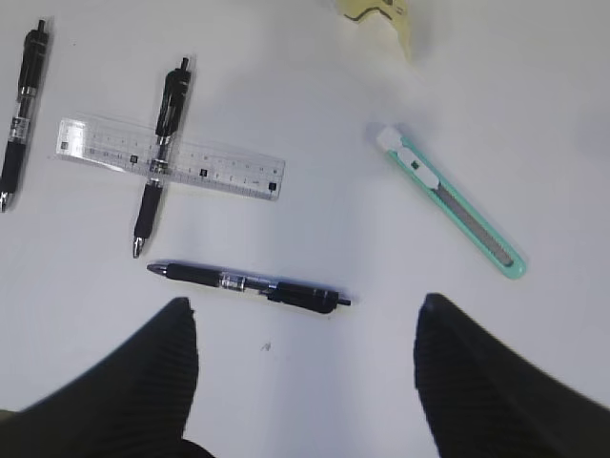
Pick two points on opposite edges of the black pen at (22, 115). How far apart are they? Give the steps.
Actual span ~ 14.5 cm
Edges: (6, 208), (40, 20)
Span in the image = sqrt((40 - 6)**2 + (208 - 20)**2) = 191 px
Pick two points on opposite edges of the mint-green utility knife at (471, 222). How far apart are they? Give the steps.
Actual span ~ 12.8 cm
Edges: (382, 131), (522, 274)
Span in the image = sqrt((522 - 382)**2 + (274 - 131)**2) = 200 px
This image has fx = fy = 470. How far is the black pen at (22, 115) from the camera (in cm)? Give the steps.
Distance = focal length * actual span / span in the image = 470 * 14.5 / 191 = 35.7 cm
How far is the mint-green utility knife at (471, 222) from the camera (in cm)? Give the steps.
Distance = focal length * actual span / span in the image = 470 * 12.8 / 200 = 30.1 cm
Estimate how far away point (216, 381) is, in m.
0.338
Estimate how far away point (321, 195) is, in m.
0.327
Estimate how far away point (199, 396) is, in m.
0.340
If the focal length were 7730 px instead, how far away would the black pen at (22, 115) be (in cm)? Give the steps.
Distance = focal length * actual span / span in the image = 7730 * 14.5 / 191 = 586.8 cm
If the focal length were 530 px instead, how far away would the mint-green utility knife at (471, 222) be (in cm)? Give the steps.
Distance = focal length * actual span / span in the image = 530 * 12.8 / 200 = 33.9 cm
